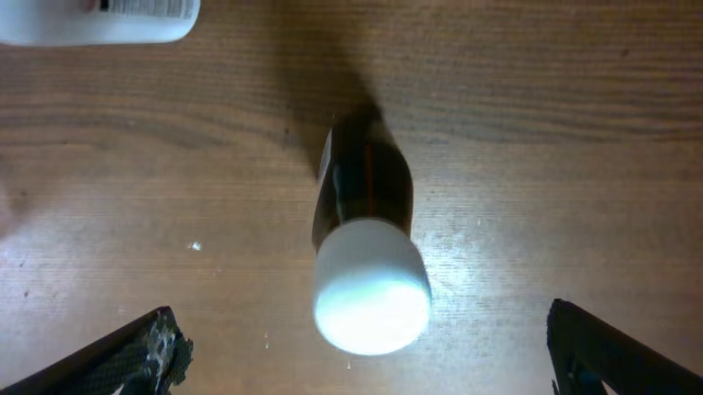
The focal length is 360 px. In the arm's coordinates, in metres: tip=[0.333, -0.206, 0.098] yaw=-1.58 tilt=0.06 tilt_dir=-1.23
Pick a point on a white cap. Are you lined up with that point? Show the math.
White cap: at (368, 273)
Spot straight below the gripper: (347, 327)
Error right in the image ≈ 0.005 m
Error up in the image ≈ 0.023 m
Image right, in the arm's axes = (cos(yaw), sin(yaw)) = (cos(-1.58), sin(-1.58)) = (-0.009, -1.000)
Image up, in the arm's axes = (-sin(yaw), cos(yaw)) = (1.000, -0.009)
Move = error right × image right + error up × image up = 0.005 × (-0.009, -1.000) + 0.023 × (1.000, -0.009) = (0.023, -0.005) m
Target = tip + move = (0.333, -0.206) + (0.023, -0.005) = (0.356, -0.211) m
Length of the move = √(0.023² + (-0.005)²) = 0.024 m
Lined up (within 0.02 m)? 0.024 ≥ 0.02, so no
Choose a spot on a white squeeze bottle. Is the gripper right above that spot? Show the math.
White squeeze bottle: at (104, 17)
Spot straight below the gripper: (347, 327)
Error right in the image ≈ -0.062 m
Error up in the image ≈ 0.075 m
Image right, in the arm's axes = (cos(yaw), sin(yaw)) = (cos(-1.58), sin(-1.58)) = (-0.009, -1.000)
Image up, in the arm's axes = (-sin(yaw), cos(yaw)) = (1.000, -0.009)
Move = error right × image right + error up × image up = -0.062 × (-0.009, -1.000) + 0.075 × (1.000, -0.009) = (0.076, 0.061) m
Target = tip + move = (0.333, -0.206) + (0.076, 0.061) = (0.409, -0.145) m
Length of the move = √(0.076² + 0.061²) = 0.097 m
Lined up (within 0.02 m)? 0.097 ≥ 0.02, so no
